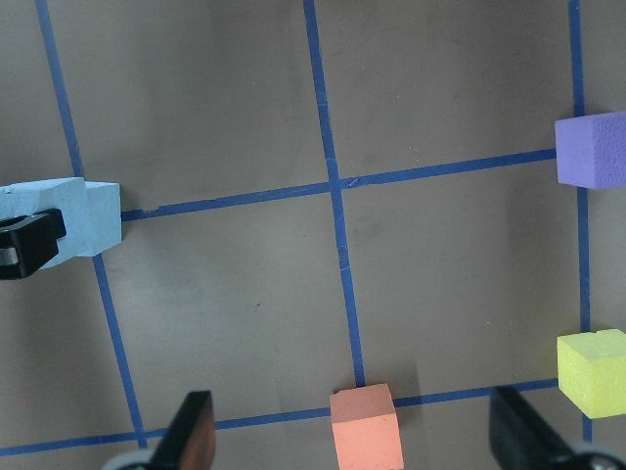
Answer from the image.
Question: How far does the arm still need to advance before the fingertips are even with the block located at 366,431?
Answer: 24.8 centimeters

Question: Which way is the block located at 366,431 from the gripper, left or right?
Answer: right

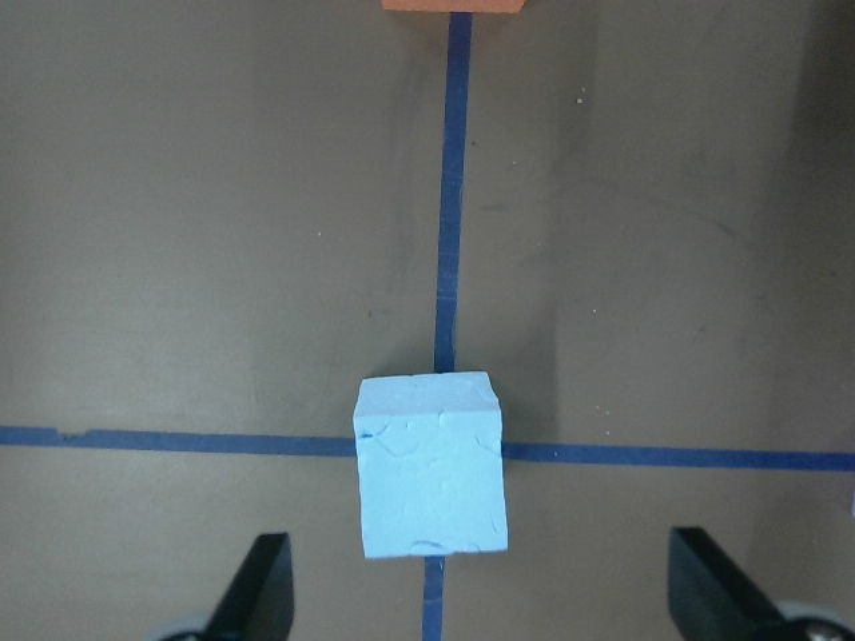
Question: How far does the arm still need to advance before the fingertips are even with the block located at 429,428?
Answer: 8.7 centimeters

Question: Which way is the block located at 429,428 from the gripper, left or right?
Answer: left

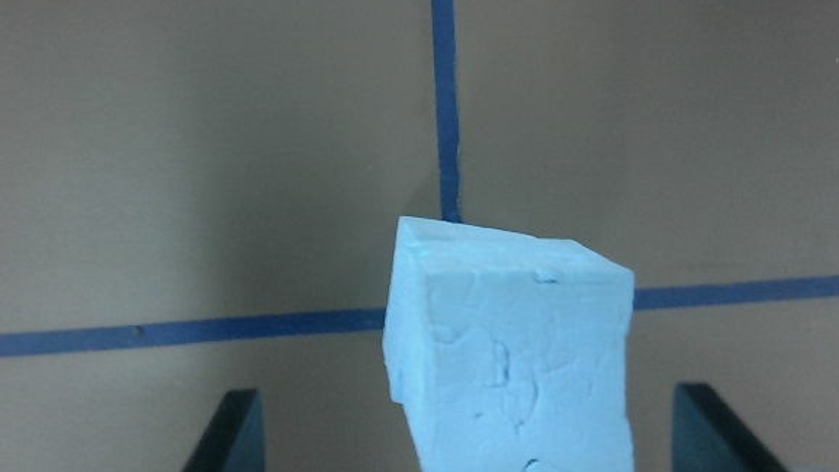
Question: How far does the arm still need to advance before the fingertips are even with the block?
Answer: 2.7 centimeters

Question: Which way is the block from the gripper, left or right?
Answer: right

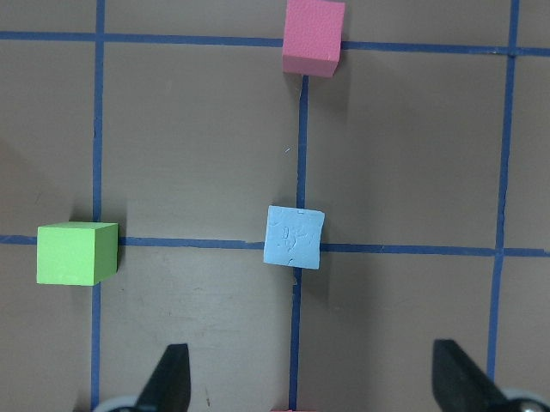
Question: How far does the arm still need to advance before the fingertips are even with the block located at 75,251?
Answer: 25.2 centimeters

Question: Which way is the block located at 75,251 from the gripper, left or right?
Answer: left

